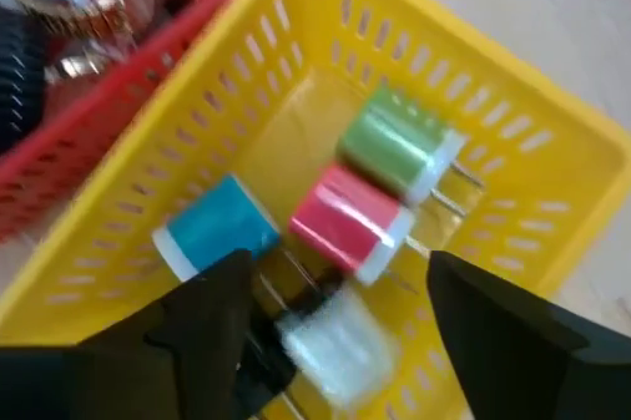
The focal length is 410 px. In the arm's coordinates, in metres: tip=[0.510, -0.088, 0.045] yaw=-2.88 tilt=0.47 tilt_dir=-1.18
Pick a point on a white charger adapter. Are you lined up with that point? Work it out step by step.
White charger adapter: pixel (332, 338)
Spot straight below the gripper: (339, 262)
Gap right in the image ≈ -0.002 m
Gap up in the image ≈ -0.023 m
Image right, in the arm's axes = (cos(yaw), sin(yaw)) = (cos(-2.88), sin(-2.88)) = (-0.966, -0.259)
Image up, in the arm's axes = (-sin(yaw), cos(yaw)) = (0.259, -0.966)
Move = gap right × image right + gap up × image up = -0.002 × (-0.966, -0.259) + (-0.023) × (0.259, -0.966) = (-0.004, 0.023) m
Target = tip + move = (0.510, -0.088) + (-0.004, 0.023) = (0.506, -0.065) m
Distance to move = √((-0.004)² + 0.023²) = 0.023 m
Lined up (within 0.02 m)? 0.023 ≥ 0.02, so no
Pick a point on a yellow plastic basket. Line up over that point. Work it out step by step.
Yellow plastic basket: pixel (501, 120)
Spot straight below the gripper: (339, 262)
Gap right in the image ≈ 0.049 m
Gap up in the image ≈ 0.043 m
Image right, in the arm's axes = (cos(yaw), sin(yaw)) = (cos(-2.88), sin(-2.88)) = (-0.966, -0.259)
Image up, in the arm's axes = (-sin(yaw), cos(yaw)) = (0.259, -0.966)
Move = gap right × image right + gap up × image up = 0.049 × (-0.966, -0.259) + 0.043 × (0.259, -0.966) = (-0.036, -0.054) m
Target = tip + move = (0.510, -0.088) + (-0.036, -0.054) = (0.474, -0.142) m
Distance to move = √((-0.036)² + (-0.054)²) = 0.065 m
Lined up already (within 0.02 m)? 0.065 ≥ 0.02, so no
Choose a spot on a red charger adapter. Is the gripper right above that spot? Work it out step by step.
Red charger adapter: pixel (347, 214)
Spot straight below the gripper: (339, 262)
Gap right in the image ≈ 0.003 m
Gap up in the image ≈ 0.015 m
Image right, in the arm's axes = (cos(yaw), sin(yaw)) = (cos(-2.88), sin(-2.88)) = (-0.966, -0.259)
Image up, in the arm's axes = (-sin(yaw), cos(yaw)) = (0.259, -0.966)
Move = gap right × image right + gap up × image up = 0.003 × (-0.966, -0.259) + 0.015 × (0.259, -0.966) = (0.001, -0.015) m
Target = tip + move = (0.510, -0.088) + (0.001, -0.015) = (0.511, -0.103) m
Distance to move = √(0.001² + (-0.015)²) = 0.015 m
Lined up (within 0.02 m)? 0.015 < 0.02, so yes
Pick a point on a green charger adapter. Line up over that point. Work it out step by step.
Green charger adapter: pixel (394, 140)
Spot straight below the gripper: (339, 262)
Gap right in the image ≈ 0.019 m
Gap up in the image ≈ 0.039 m
Image right, in the arm's axes = (cos(yaw), sin(yaw)) = (cos(-2.88), sin(-2.88)) = (-0.966, -0.259)
Image up, in the arm's axes = (-sin(yaw), cos(yaw)) = (0.259, -0.966)
Move = gap right × image right + gap up × image up = 0.019 × (-0.966, -0.259) + 0.039 × (0.259, -0.966) = (-0.008, -0.043) m
Target = tip + move = (0.510, -0.088) + (-0.008, -0.043) = (0.502, -0.131) m
Distance to move = √((-0.008)² + (-0.043)²) = 0.044 m
Lined up already (within 0.02 m)? 0.044 ≥ 0.02, so no
